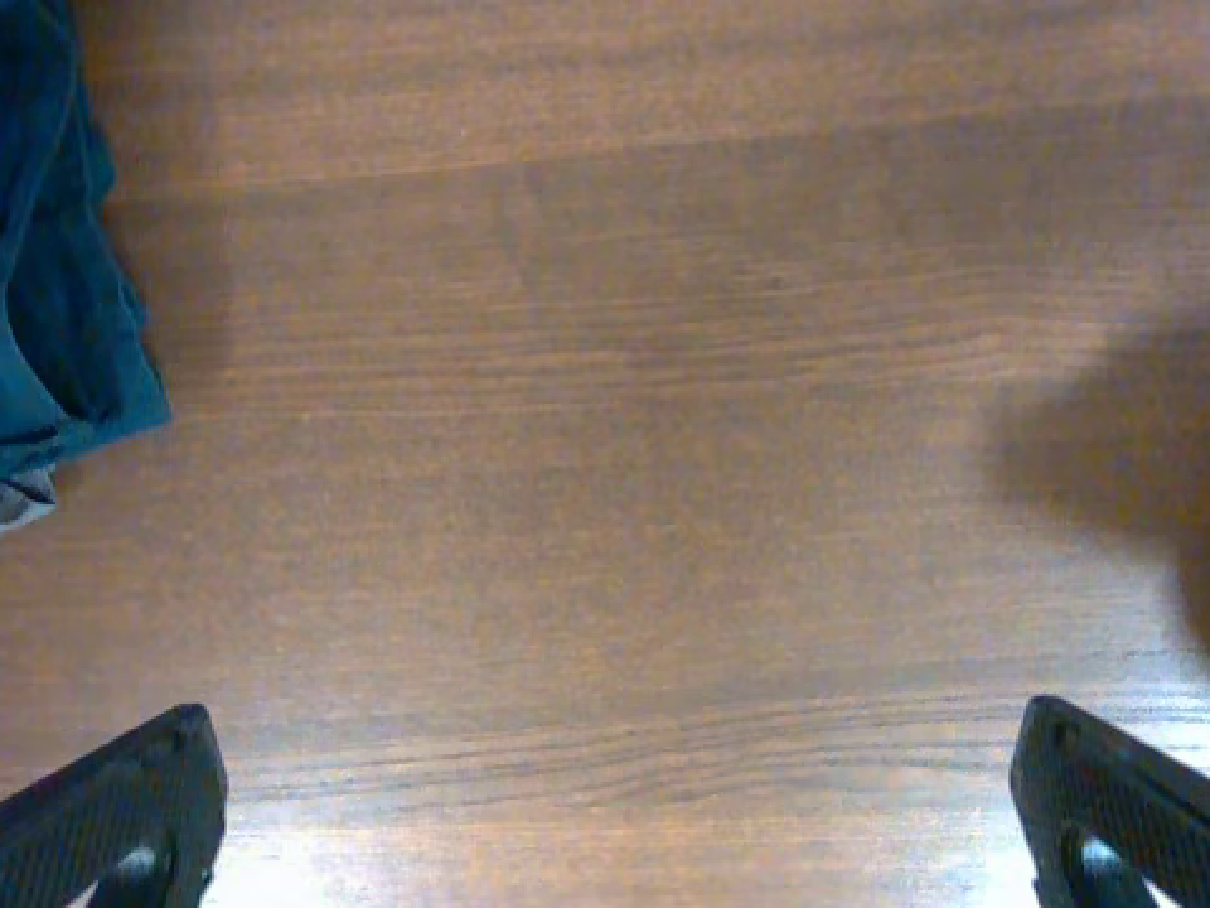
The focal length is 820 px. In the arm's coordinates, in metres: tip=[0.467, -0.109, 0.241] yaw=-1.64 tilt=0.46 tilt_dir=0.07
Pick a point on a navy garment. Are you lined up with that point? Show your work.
Navy garment: pixel (8, 382)
Going straight down, the gripper lands at: (662, 538)
Error right in the picture ≈ -0.238 m
Error up in the picture ≈ 0.060 m
Picture right, in the arm's axes = (cos(yaw), sin(yaw)) = (cos(-1.64), sin(-1.64)) = (-0.069, -0.998)
Picture up, in the arm's axes = (-sin(yaw), cos(yaw)) = (0.998, -0.069)
Move = error right × picture right + error up × picture up = -0.238 × (-0.069, -0.998) + 0.060 × (0.998, -0.069) = (0.076, 0.233) m
New position = tip + move = (0.467, -0.109) + (0.076, 0.233) = (0.543, 0.124) m
Length of the move = √(0.076² + 0.233²) = 0.245 m
Lined up (within 0.02 m)? 0.245 ≥ 0.02, so no
